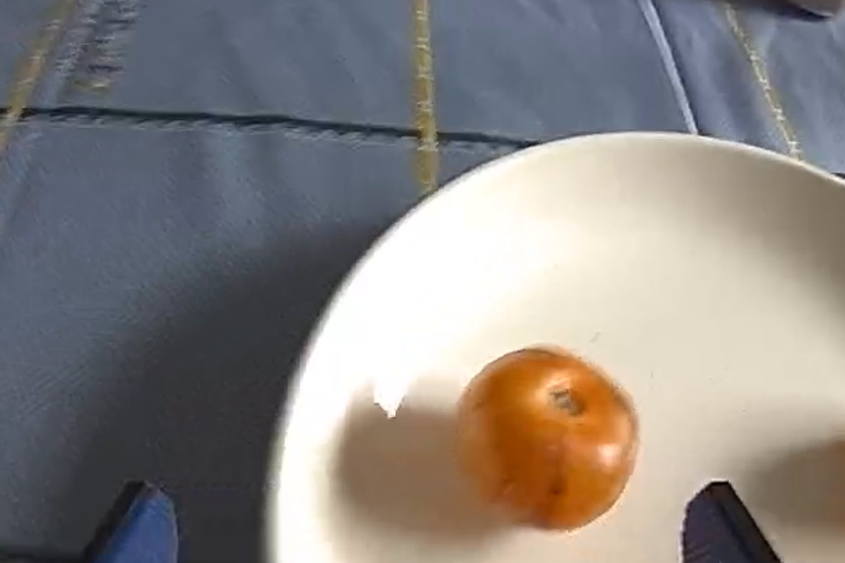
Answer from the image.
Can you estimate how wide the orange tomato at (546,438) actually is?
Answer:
0.042 m
